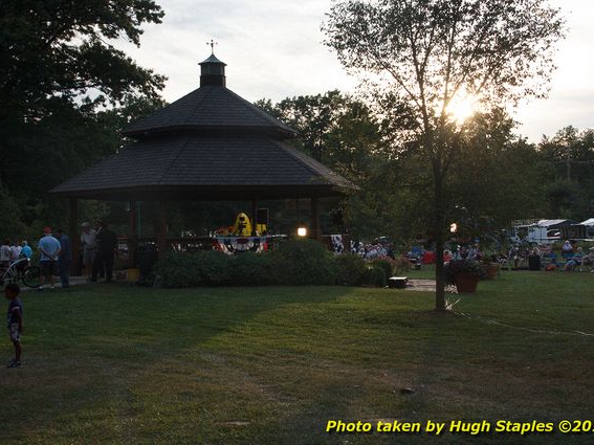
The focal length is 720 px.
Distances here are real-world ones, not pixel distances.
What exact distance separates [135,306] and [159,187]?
6.48 m

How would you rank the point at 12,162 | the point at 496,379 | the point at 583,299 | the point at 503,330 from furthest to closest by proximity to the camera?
the point at 12,162 > the point at 583,299 > the point at 503,330 > the point at 496,379

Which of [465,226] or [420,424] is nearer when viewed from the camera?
[420,424]

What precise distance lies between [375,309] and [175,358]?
6.60 meters

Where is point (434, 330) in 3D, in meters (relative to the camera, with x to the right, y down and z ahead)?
(2.46, 1.93, 12.86)

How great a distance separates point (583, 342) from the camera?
444 inches

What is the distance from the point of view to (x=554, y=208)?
79104 millimetres

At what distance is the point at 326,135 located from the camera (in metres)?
60.5

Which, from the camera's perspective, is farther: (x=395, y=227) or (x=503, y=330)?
(x=395, y=227)

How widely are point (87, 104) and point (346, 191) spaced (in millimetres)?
22150

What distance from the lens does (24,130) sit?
32.4 metres

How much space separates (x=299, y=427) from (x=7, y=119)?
29588 millimetres

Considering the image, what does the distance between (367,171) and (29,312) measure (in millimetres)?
7667

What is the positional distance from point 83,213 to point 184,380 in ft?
110

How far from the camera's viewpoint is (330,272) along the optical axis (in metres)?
21.9

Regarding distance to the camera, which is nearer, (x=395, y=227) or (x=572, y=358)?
(x=572, y=358)

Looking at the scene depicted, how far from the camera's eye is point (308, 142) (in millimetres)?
63004

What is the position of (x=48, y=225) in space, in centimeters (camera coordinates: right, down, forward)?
(-1275, 16, 3680)

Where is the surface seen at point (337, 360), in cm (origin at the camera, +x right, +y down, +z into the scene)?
(57, 192, 995)

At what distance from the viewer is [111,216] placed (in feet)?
216

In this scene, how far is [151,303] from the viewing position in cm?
1669

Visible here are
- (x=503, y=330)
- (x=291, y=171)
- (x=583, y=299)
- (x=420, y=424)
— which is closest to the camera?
(x=420, y=424)

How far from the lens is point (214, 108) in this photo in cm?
2611
